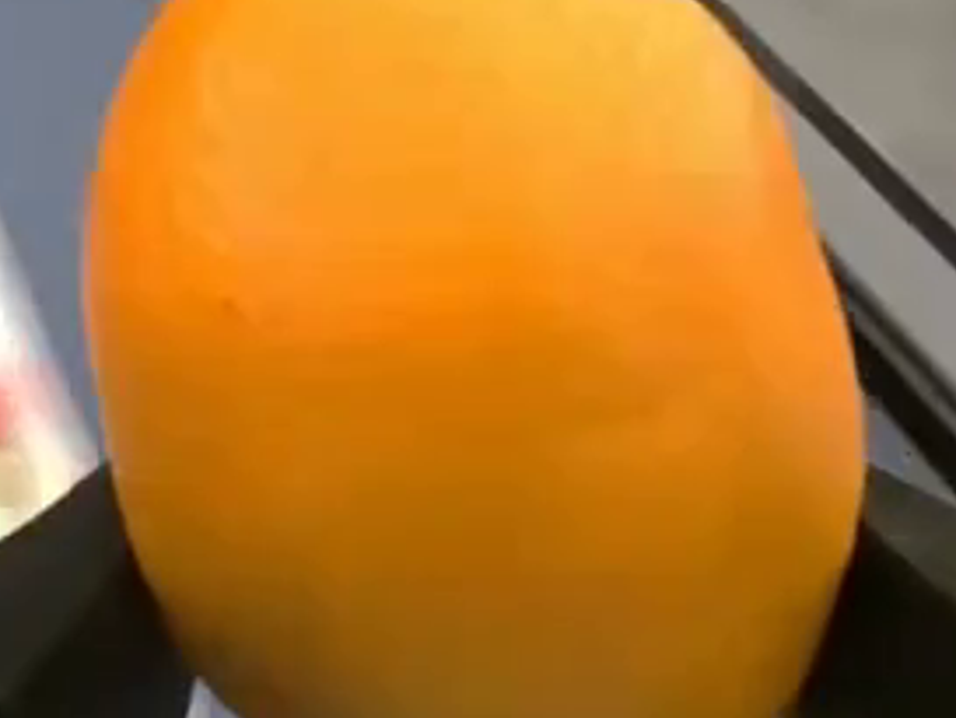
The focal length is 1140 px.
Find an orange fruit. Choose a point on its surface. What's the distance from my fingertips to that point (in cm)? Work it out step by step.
Where the fingertips would meet: at (461, 489), depth ~ 10.9 cm
Orange fruit: at (478, 334), depth ~ 6.7 cm
Forward = object depth - fingertip depth = 6.7 - 10.9 = -4.2 cm
Right of the fingertips ~ -0.3 cm
Down from the fingertips ~ -1.6 cm
Total distance = sqrt(forward**2 + right**2 + down**2) = sqrt((-4.2)**2 + (-0.3)**2 + (-1.6)**2) = 4.5 cm
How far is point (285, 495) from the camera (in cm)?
7.0
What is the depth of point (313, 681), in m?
0.075
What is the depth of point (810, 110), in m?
1.995
